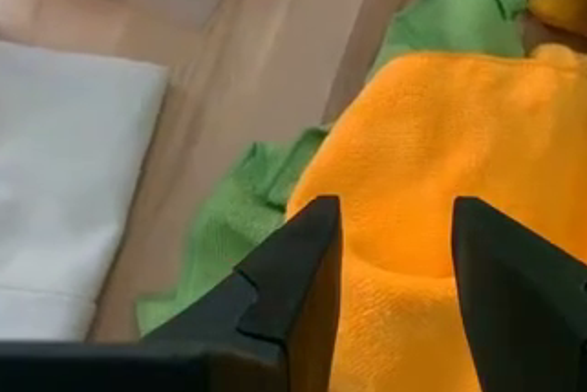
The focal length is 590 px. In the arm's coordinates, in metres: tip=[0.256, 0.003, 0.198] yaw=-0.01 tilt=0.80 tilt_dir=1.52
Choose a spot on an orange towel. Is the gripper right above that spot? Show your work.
Orange towel: at (494, 173)
Where the gripper would land: (361, 328)
Offset right in the image: about 0.065 m
Offset up in the image: about 0.073 m
Image right, in the arm's axes = (cos(yaw), sin(yaw)) = (cos(-0.01), sin(-0.01)) = (1.000, -0.010)
Image up, in the arm's axes = (-sin(yaw), cos(yaw)) = (0.010, 1.000)
Move = offset right * image right + offset up * image up = 0.065 * (1.000, -0.010) + 0.073 * (0.010, 1.000) = (0.066, 0.072) m
Target = tip + move = (0.256, 0.003) + (0.066, 0.072) = (0.322, 0.075) m
Length of the move = sqrt(0.066^2 + 0.072^2) = 0.098 m
Lined up (within 0.02 m)? 0.098 >= 0.02, so no
